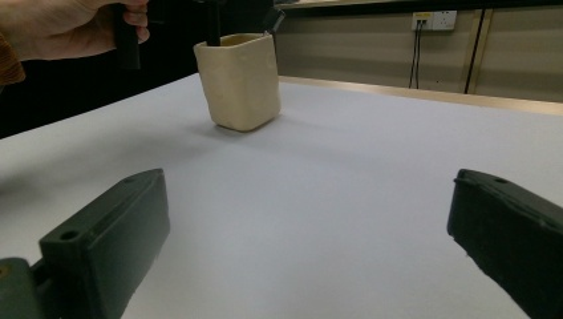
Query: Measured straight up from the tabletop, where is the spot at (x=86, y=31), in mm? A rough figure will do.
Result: 142 mm
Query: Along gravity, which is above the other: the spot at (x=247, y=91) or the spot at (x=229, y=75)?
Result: the spot at (x=229, y=75)
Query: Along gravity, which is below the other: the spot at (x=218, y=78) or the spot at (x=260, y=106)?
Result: the spot at (x=260, y=106)
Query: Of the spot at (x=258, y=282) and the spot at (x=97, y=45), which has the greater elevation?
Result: the spot at (x=97, y=45)
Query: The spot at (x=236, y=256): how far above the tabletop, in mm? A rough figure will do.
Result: 0 mm
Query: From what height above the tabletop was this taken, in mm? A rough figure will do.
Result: 157 mm
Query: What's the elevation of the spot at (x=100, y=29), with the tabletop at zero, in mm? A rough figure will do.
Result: 142 mm
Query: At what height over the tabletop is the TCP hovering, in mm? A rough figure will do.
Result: 94 mm
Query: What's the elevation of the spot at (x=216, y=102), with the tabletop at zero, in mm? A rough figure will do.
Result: 42 mm
